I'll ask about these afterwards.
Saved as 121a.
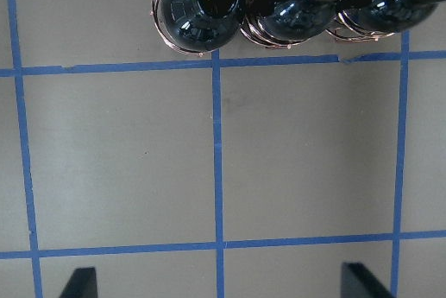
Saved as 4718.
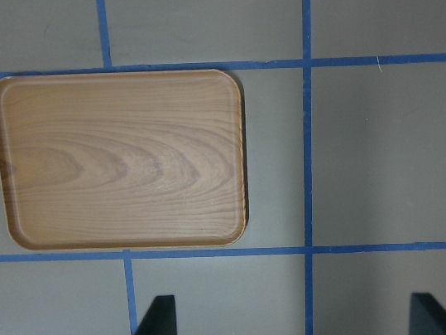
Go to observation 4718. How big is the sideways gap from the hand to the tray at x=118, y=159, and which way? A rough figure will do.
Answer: Left: 19 centimetres
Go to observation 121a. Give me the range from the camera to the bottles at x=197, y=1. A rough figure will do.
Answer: About 24 centimetres
